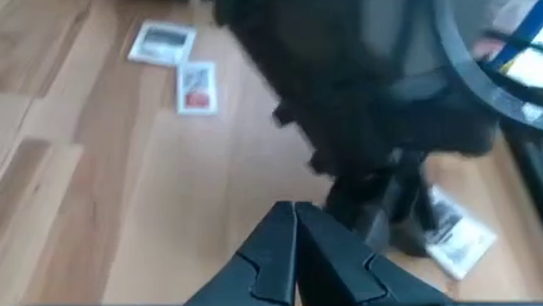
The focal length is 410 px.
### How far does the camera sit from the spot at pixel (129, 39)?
37.6 cm, roughly.

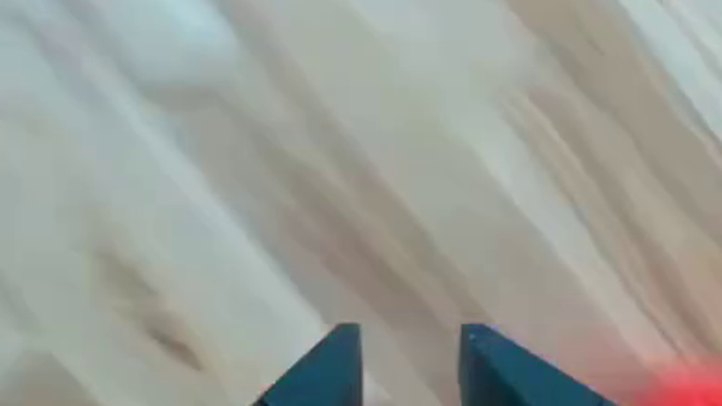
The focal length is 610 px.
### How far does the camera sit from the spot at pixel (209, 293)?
23.6 cm, roughly.

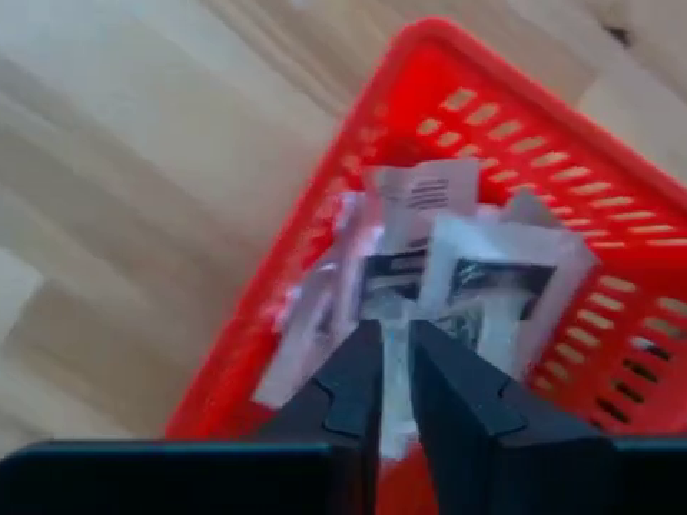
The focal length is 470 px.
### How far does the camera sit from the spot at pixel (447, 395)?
7.4 cm, roughly.

